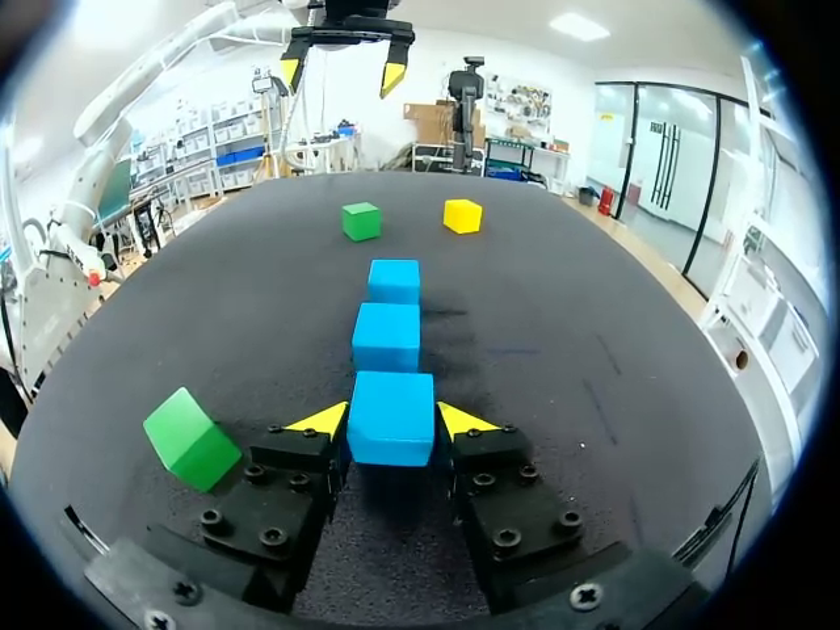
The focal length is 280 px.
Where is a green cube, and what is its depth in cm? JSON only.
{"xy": [360, 217], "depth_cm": 26.2}
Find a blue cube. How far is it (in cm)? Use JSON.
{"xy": [391, 406], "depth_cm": 9.4}
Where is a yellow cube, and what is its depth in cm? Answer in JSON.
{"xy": [462, 213], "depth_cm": 28.3}
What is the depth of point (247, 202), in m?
0.41
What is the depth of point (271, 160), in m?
3.54
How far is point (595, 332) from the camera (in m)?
0.17
